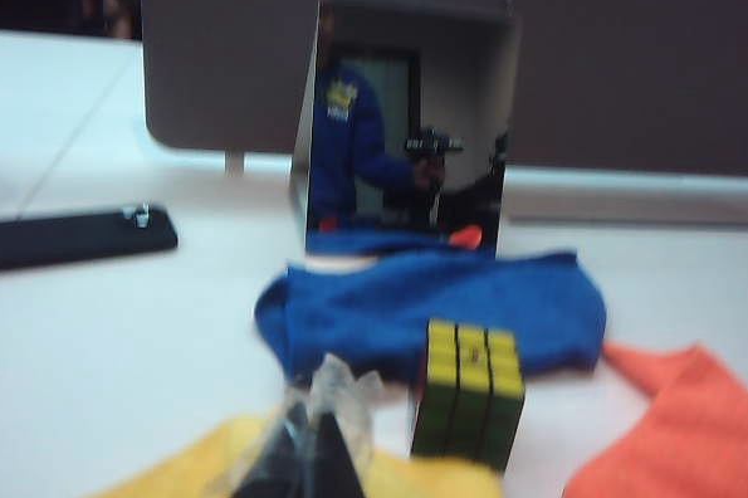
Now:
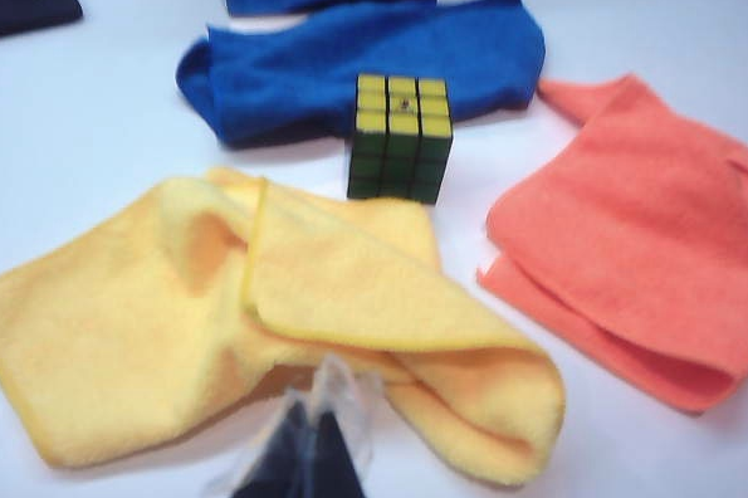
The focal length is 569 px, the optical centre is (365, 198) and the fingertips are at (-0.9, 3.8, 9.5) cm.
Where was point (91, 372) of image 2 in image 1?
out of view
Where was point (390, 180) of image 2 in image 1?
[457, 438]
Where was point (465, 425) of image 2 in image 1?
out of view
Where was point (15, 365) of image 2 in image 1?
out of view
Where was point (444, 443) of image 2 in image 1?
out of view
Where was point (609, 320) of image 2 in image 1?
out of view
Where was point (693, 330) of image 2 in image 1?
out of view
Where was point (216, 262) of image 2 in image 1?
out of view
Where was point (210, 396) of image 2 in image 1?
out of view
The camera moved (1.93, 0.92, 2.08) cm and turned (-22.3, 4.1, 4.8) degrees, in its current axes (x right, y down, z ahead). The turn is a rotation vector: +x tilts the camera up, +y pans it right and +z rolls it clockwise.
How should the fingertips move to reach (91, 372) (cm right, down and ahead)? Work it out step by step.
Match in image 1: out of view, so can't triangulate
Depth: about 25.4 cm
Right of the camera = (x - centre x) * depth / focal length = (91 - 365) * 25.4 / 569 = -12.2 cm
Down from the camera = (y - centre y) * depth / focal length = (372 - 198) * 25.4 / 569 = 7.8 cm
Offset = (right, down, depth) - fingertips = (-12.2, 7.8, 25.4) - (-0.9, 3.8, 9.5) = (-11.3, 4.0, 15.9) cm
Between the fingers? no
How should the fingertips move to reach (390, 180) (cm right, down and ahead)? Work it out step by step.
Match in image 1: (457, 438)
Lens distortion: small
Without the rotation = (457, 438) rotated by (22.3, -4.1, -4.8) degrees = (419, 197)
Shift in x = 419 - 390 = 29 px
Pixels from centre = 419 - 365 = 54 px
Depth = (focal length * move right - pixels from centre * move ahead) / shift = (569 * 1.93 - 54 * 2.08) / 29 = (1098.17 - 112.32) / 29 = 985.85 / 29 = 34.0 cm
Right of the camera = (x - centre x) * depth / focal length = (390 - 365) * 34.0 / 569 = 1.5 cm
Down from the camera = (y - centre y) * depth / focal length = (180 - 198) * 34.0 / 569 = -1.1 cm
Offset = (right, down, depth) - fingertips = (1.5, -1.1, 34.0) - (-0.9, 3.8, 9.5) = (2.4, -4.9, 24.5) cm
Between the fingers? no
